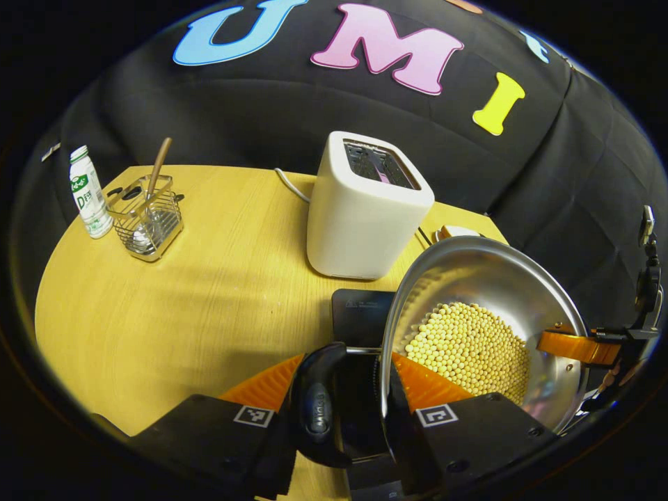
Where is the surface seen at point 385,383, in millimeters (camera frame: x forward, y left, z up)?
(82, -23, -69)

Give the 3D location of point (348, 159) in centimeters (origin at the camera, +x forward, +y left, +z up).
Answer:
(24.0, -1.6, 12.1)

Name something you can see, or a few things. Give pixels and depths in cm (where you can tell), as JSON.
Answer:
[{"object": "steel pot", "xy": [492, 278], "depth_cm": 19.8}, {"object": "bottle", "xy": [88, 195]}, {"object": "black induction cooktop", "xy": [360, 313], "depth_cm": 21.0}, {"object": "wooden table", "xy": [179, 313], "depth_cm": 21.3}, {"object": "white toaster", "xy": [363, 209], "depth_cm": 21.2}]

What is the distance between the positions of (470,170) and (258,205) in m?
0.690

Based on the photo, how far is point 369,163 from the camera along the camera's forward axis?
0.250 m

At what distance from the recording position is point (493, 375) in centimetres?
14.3

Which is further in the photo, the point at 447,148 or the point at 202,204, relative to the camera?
the point at 447,148

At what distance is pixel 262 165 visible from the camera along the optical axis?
0.553 meters

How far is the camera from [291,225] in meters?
0.371

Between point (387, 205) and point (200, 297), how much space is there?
9.87 inches

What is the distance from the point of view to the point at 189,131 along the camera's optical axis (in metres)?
0.413

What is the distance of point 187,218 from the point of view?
0.326 m

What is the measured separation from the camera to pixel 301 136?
498 millimetres

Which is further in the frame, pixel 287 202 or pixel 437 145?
pixel 437 145

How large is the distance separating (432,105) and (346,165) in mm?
501

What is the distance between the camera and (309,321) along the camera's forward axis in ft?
0.833

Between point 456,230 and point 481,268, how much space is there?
0.221 meters

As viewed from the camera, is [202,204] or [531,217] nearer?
[202,204]
